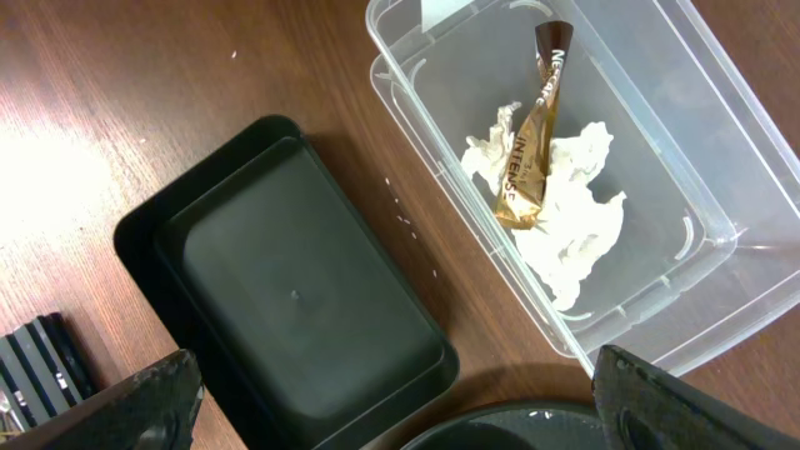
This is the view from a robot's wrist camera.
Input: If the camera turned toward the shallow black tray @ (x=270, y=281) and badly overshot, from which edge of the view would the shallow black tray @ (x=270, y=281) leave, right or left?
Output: right
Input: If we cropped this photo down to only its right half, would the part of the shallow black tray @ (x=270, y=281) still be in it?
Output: no
